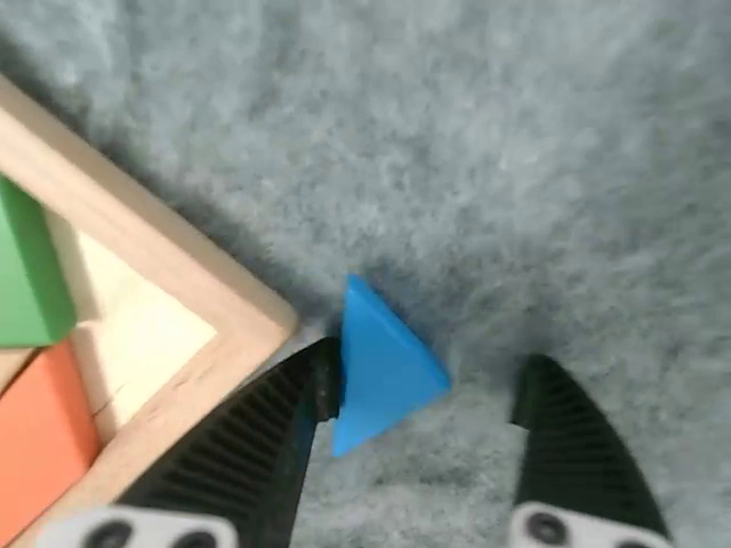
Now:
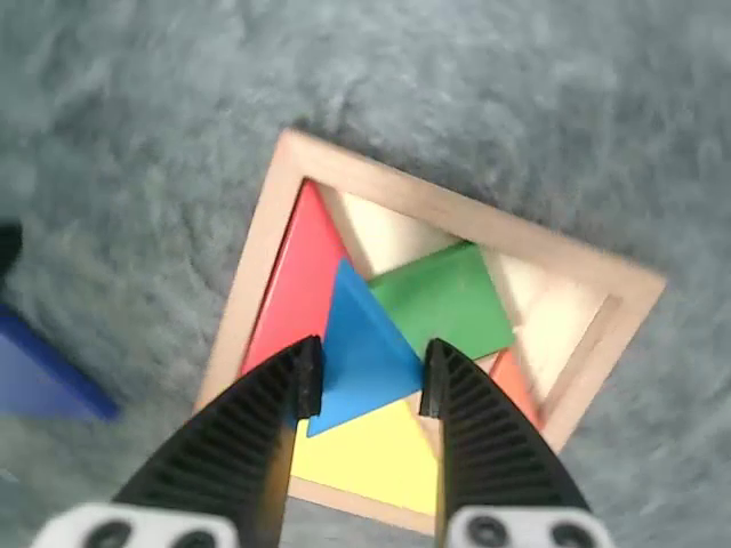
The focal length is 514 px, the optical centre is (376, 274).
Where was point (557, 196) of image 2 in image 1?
[174, 151]
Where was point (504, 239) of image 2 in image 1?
[47, 180]
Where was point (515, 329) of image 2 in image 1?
[85, 323]
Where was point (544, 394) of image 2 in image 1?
[122, 419]
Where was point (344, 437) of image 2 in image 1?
out of view
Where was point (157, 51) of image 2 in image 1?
out of view
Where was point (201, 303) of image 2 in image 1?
out of view
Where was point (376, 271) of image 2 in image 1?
out of view
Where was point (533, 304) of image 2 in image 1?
[120, 296]
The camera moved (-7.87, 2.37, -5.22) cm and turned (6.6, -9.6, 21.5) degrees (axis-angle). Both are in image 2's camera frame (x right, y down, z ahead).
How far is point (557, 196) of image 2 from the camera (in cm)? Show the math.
Match in image 1: (174, 151)
Lens distortion: small
Corrected for the turn = (174, 151) rotated by (-6.6, 9.6, -21.5) degrees = (250, 277)
Parallax in x = 250 − 557 = -307 px
Pixels from centre = 250 − 376 = -126 px
Depth = (focal length × move right − pixels from centre × move ahead) / parallax = (514 × (-7.87) − (-126) × (-5.22)) / (-307) = (-4045.18 − 657.72) / (-307) = -4702.9 / (-307) = 15.3 cm
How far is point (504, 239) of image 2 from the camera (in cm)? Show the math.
Match in image 1: (47, 180)
Lens distortion: small
Corrected for the turn = (47, 180) rotated by (-6.6, 9.6, -21.5) degrees = (157, 345)
Parallax in x = 157 − 504 = -347 px
Pixels from centre = 157 − 376 = -219 px
Depth = (focal length × move right − pixels from centre × move ahead) / parallax = (514 × (-7.87) − (-219) × (-5.22)) / (-347) = (-4045.18 − 1143.18) / (-347) = -5188.36 / (-347) = 15.0 cm
